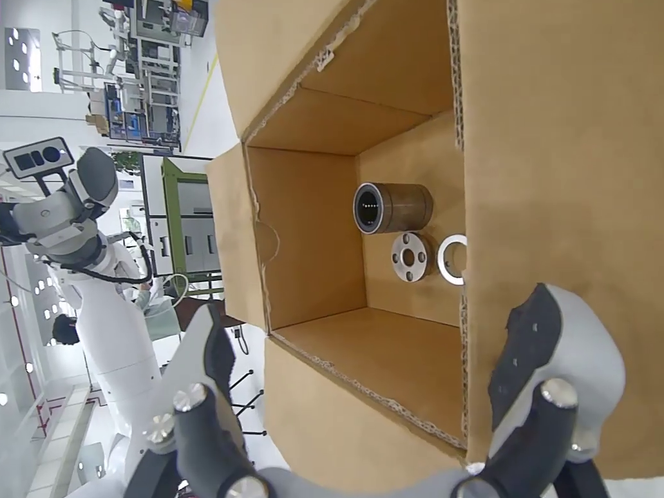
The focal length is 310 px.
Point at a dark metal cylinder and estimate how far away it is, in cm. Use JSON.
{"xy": [384, 209], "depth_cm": 29.5}
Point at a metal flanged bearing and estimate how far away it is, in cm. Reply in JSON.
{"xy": [409, 249], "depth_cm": 35.1}
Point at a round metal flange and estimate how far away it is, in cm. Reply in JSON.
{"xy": [447, 274], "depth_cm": 31.7}
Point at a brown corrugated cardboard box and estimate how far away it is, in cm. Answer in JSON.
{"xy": [621, 114], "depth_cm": 10.5}
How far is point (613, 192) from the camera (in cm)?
11.1
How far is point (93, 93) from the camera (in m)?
4.619
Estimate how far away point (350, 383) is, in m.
0.239
